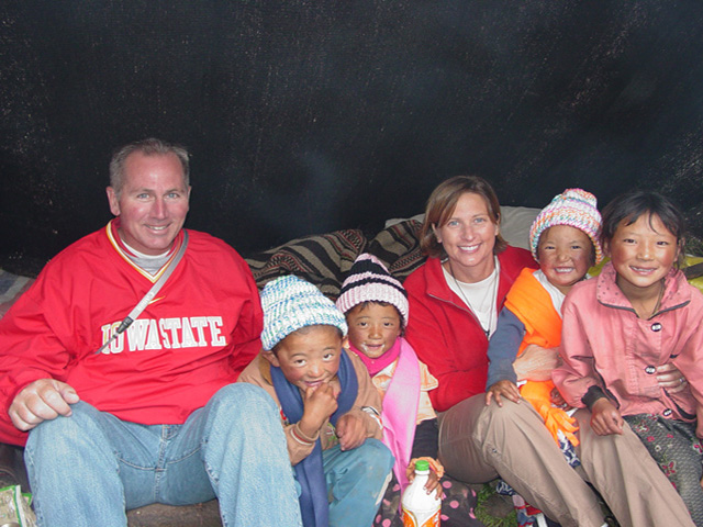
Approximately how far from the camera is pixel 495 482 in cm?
299

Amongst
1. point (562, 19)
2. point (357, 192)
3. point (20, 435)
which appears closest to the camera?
point (20, 435)

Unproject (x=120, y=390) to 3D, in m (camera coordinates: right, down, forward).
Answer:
(-0.85, 0.47, 2.40)

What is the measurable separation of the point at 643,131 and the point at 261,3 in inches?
90.7

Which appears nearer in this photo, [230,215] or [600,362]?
[600,362]

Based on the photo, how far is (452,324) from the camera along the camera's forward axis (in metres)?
2.94

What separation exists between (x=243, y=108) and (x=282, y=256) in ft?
2.65

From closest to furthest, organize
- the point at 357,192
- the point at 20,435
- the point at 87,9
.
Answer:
1. the point at 20,435
2. the point at 87,9
3. the point at 357,192

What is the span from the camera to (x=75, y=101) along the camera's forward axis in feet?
9.91

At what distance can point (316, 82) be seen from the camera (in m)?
3.24

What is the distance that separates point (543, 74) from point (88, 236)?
2.44m

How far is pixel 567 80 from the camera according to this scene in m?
3.56

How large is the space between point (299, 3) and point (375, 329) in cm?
148

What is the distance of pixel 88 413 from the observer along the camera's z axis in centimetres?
213

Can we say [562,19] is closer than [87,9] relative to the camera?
No

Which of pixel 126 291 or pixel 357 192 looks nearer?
pixel 126 291

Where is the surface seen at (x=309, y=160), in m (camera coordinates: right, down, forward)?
(-0.23, -0.57, 3.60)

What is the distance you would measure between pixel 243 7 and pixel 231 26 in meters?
0.11

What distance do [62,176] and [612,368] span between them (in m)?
2.70

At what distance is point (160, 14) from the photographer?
2803 millimetres

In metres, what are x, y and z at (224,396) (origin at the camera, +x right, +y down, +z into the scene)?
(-0.41, 0.43, 2.13)

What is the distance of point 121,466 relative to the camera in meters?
2.21

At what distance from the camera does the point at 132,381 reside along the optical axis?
95.3 inches
